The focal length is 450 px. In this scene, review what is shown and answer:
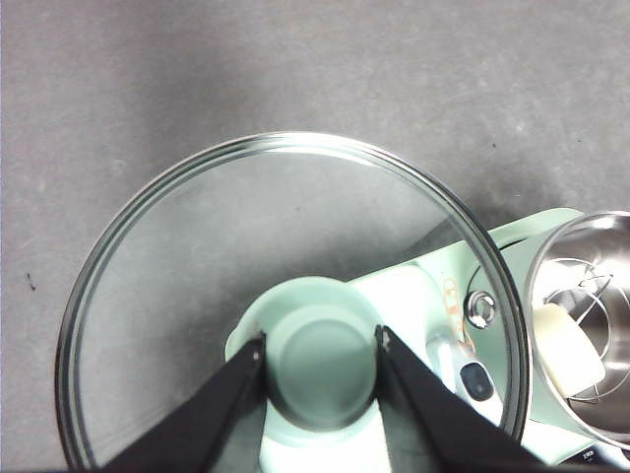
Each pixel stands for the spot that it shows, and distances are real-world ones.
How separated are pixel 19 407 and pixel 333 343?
36.3cm

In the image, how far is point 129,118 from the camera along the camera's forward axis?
420 mm

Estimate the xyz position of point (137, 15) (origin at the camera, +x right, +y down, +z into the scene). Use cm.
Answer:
(-18.4, -22.0, 44.6)

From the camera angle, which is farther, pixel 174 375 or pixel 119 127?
pixel 119 127

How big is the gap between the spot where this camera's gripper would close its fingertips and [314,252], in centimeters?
30.1

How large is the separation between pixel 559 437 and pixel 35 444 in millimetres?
415

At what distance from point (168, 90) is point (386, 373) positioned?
40.8cm

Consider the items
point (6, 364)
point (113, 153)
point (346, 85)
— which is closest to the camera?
point (6, 364)

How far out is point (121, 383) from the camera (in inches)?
14.56

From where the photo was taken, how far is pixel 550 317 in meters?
0.317

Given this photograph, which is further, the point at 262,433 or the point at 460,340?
the point at 460,340

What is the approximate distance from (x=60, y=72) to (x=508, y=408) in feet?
1.506

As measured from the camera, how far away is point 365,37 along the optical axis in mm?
487

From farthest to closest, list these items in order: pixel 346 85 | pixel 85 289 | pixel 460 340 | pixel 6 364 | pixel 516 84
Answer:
pixel 516 84 → pixel 346 85 → pixel 6 364 → pixel 460 340 → pixel 85 289

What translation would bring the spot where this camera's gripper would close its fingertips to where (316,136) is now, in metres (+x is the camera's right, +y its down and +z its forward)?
(-0.003, -0.065, 0.034)

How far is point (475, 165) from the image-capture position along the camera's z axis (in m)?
0.471

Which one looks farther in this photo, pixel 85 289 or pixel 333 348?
pixel 85 289

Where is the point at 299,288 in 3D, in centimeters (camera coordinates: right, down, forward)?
(-0.6, 1.4, 11.8)

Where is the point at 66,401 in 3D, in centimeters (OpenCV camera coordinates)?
(-7.7, 4.9, 13.5)

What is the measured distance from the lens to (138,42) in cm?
43.9

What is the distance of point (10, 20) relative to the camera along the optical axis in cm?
42.2

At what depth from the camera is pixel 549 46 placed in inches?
20.56

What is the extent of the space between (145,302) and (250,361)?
31.8 centimetres

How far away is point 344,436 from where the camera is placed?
0.356 ft

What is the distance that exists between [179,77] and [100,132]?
9.1cm

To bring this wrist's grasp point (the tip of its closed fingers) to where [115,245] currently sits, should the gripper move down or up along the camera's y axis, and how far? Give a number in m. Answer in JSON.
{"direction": "up", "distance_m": 0.027}

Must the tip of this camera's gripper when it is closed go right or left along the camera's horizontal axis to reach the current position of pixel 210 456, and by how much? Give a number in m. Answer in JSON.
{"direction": "left", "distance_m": 0.020}
